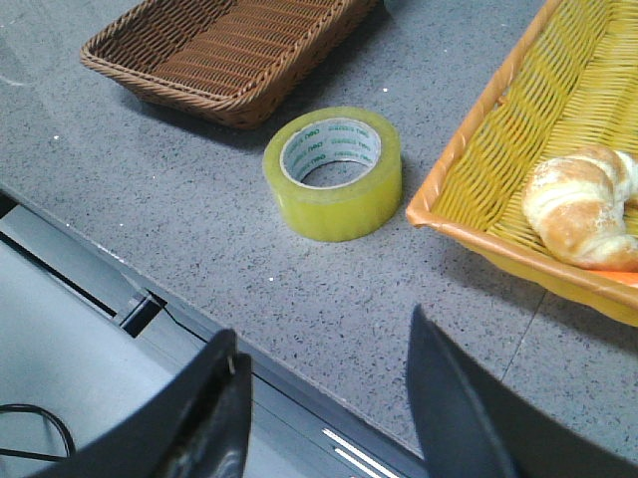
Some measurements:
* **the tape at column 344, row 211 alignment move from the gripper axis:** Right: 0.02 meters and down: 0.05 meters.
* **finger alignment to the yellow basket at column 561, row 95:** Right: 0.21 meters and up: 0.03 meters.
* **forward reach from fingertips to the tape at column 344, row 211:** 0.25 meters.
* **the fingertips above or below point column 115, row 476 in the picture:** Above.
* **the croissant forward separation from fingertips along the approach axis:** 0.20 meters.
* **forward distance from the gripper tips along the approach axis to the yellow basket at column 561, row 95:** 0.34 meters.
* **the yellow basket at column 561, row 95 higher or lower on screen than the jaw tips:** Higher.
